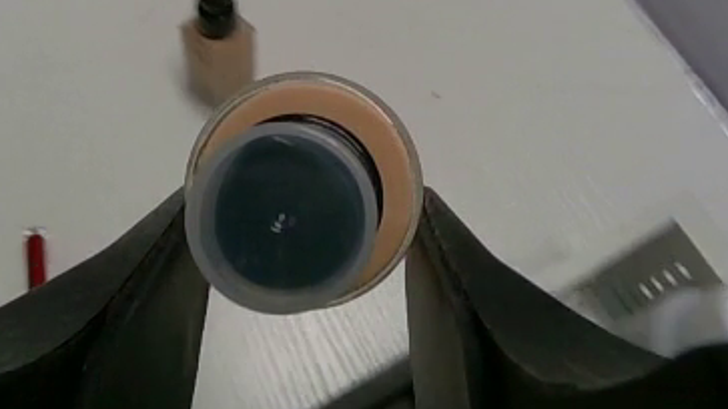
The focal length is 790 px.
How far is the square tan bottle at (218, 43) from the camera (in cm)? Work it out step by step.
Real span ≈ 3.9 cm
Endpoints: (185, 48), (253, 38)
Apparent span = √((253 - 185)² + (48 - 38)²) = 69 px
Distance = focal length · real span / apparent span = 790 · 3.9 / 69 = 44.7 cm
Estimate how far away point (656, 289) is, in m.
0.350
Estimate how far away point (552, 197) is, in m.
0.492
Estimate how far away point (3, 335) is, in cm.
7.8
